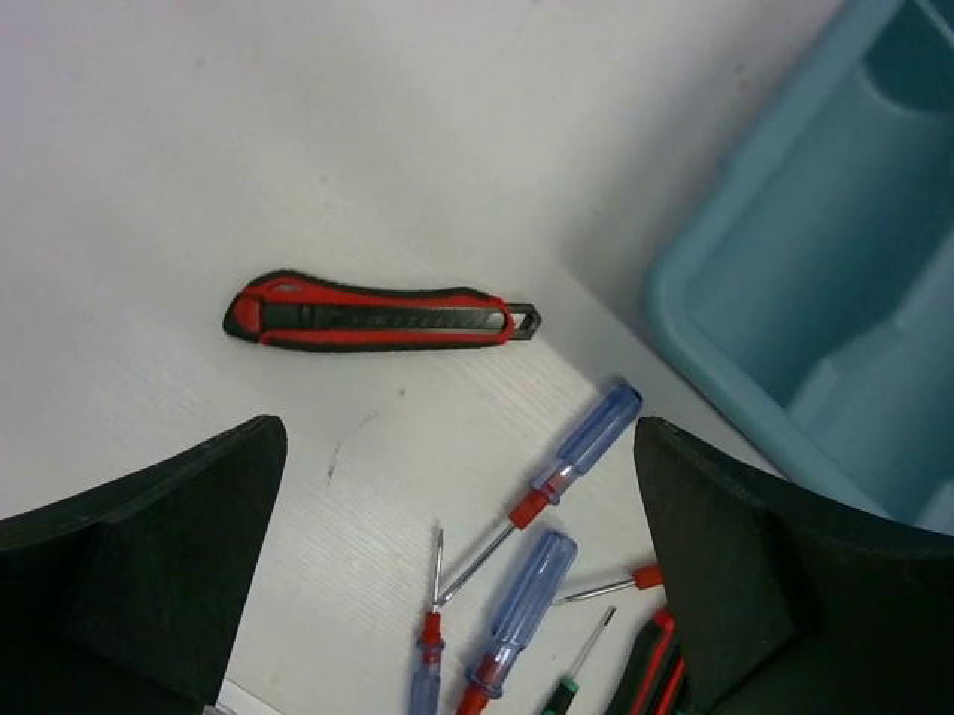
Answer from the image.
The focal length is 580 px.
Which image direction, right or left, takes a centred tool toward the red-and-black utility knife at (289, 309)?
left
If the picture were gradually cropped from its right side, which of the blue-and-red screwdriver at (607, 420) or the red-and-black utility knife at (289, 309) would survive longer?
the red-and-black utility knife
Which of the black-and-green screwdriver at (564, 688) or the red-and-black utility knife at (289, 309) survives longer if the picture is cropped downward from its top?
the black-and-green screwdriver
